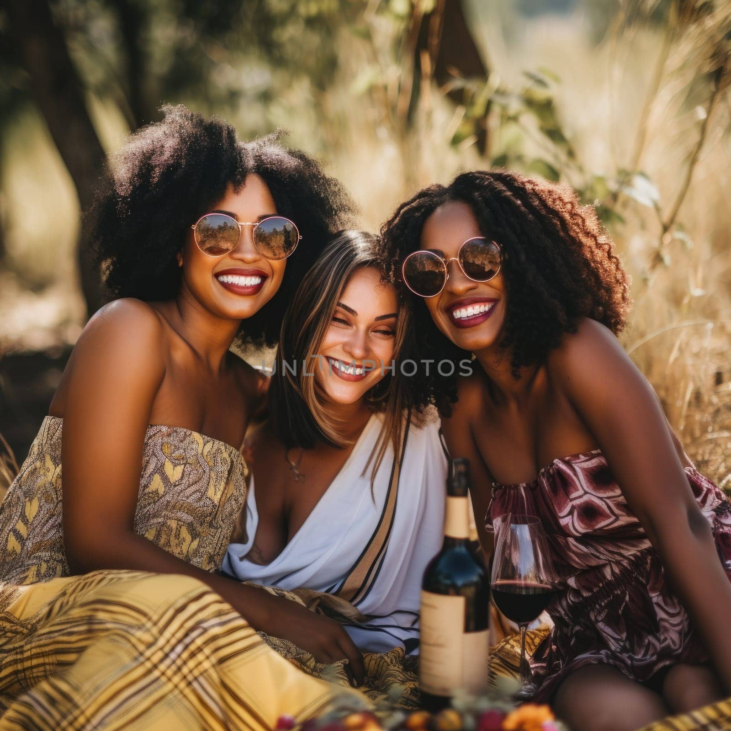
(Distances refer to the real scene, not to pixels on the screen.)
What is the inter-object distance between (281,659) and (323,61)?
608 centimetres

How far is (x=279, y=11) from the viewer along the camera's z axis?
6543mm

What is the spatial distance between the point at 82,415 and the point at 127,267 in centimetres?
77

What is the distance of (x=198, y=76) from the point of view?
7762mm

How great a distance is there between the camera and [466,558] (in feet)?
5.72

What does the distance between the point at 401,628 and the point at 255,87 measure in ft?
19.1

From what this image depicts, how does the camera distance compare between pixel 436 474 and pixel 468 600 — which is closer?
pixel 468 600

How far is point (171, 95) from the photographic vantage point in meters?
7.79

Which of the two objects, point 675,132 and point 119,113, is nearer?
point 675,132

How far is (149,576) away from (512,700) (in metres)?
1.05

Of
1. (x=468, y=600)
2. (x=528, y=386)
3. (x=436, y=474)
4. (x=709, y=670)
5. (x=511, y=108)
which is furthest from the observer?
(x=511, y=108)

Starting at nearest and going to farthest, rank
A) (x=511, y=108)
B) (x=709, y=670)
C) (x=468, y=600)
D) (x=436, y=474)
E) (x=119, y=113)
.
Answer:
(x=468, y=600) → (x=709, y=670) → (x=436, y=474) → (x=511, y=108) → (x=119, y=113)

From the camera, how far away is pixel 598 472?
2.40 m

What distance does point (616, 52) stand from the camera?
14.6ft

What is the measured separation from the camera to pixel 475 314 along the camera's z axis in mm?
2576

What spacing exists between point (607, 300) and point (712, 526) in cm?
79

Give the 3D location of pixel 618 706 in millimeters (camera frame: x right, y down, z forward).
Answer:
(640, 863, 1971)

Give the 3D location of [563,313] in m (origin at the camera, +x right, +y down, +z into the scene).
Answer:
(0.61, -0.16, 2.40)

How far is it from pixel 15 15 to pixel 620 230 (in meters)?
3.83

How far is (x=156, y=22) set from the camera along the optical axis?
23.5 feet

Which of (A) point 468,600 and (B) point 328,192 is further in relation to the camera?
(B) point 328,192

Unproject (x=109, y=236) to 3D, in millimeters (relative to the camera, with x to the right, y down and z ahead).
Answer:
(-978, -493, 2975)

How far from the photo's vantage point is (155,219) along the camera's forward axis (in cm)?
284
